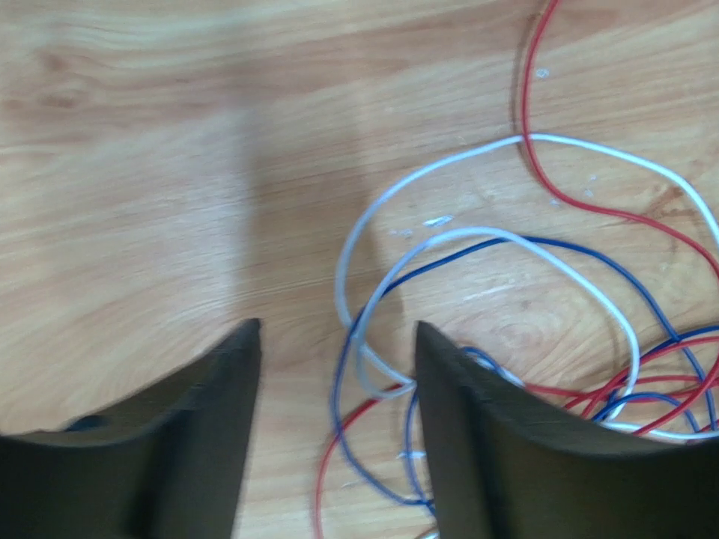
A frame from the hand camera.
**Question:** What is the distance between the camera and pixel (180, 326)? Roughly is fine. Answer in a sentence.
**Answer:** It's 162mm away.

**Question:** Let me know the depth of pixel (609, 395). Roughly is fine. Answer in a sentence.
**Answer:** The camera is 179mm from pixel (609, 395).

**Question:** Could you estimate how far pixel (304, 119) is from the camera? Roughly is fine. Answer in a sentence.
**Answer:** Pixel (304, 119) sits about 148mm away.

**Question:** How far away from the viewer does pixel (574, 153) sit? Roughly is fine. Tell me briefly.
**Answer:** Close to 156mm.

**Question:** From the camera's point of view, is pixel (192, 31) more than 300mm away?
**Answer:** no

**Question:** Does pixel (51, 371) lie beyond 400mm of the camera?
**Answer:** no

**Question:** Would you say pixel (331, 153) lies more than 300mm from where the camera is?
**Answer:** no

